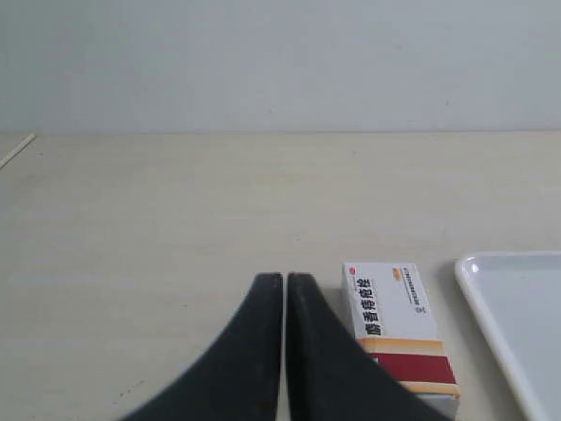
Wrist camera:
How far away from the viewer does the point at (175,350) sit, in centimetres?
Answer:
34.8 centimetres.
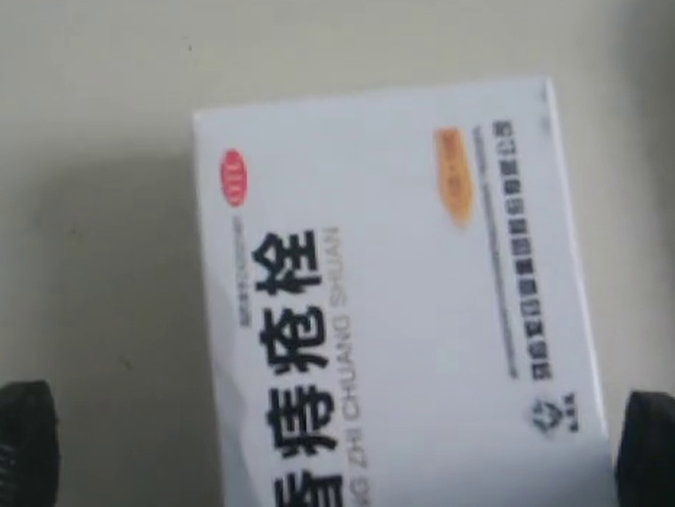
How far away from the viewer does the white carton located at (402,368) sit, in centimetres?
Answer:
9.7 centimetres.
